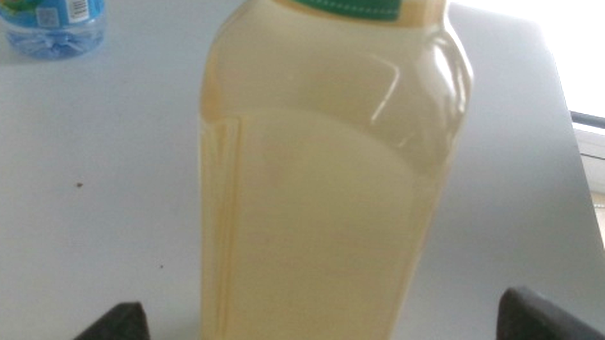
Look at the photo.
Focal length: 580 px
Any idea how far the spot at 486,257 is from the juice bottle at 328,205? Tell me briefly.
Around 17.0 cm.
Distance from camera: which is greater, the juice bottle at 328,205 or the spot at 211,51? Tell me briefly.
That would be the spot at 211,51.
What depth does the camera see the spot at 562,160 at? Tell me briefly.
Approximately 36.1 cm.
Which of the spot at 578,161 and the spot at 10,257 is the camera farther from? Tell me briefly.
The spot at 578,161 is deeper.
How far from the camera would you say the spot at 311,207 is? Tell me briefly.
The spot at 311,207 sits about 13.7 cm away.
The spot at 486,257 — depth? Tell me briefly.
Estimated at 28.1 cm.
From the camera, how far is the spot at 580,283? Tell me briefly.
Close to 27.5 cm.
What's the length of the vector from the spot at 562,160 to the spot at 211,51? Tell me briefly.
Estimated: 23.7 cm.
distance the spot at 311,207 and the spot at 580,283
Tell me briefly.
About 19.5 cm, straight-line.
